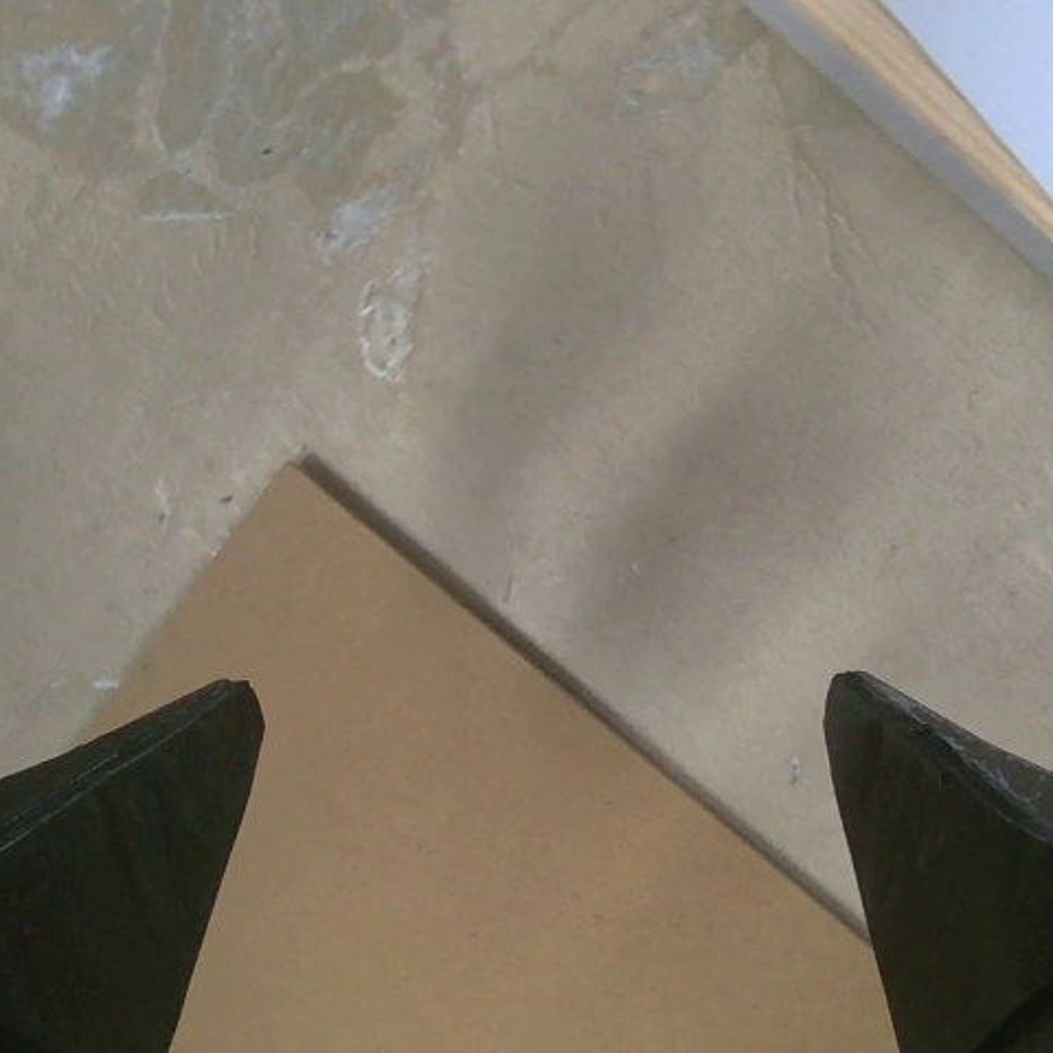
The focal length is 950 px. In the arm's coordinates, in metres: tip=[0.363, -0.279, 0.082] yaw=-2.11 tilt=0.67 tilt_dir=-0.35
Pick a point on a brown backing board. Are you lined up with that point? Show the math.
Brown backing board: pixel (496, 898)
Spot straight below the gripper: (597, 600)
Gap right in the picture ≈ -0.023 m
Gap up in the picture ≈ -0.076 m
Picture right, in the arm's axes = (cos(yaw), sin(yaw)) = (cos(-2.11), sin(-2.11)) = (-0.513, -0.858)
Picture up, in the arm's axes = (-sin(yaw), cos(yaw)) = (0.858, -0.513)
Move = gap right × picture right + gap up × picture up = -0.023 × (-0.513, -0.858) + (-0.076) × (0.858, -0.513) = (-0.053, 0.059) m
New position = tip + move = (0.363, -0.279) + (-0.053, 0.059) = (0.310, -0.220) m
Distance to move = √((-0.053)² + 0.059²) = 0.079 m
Lined up (within 0.02 m)? 0.079 ≥ 0.02, so no
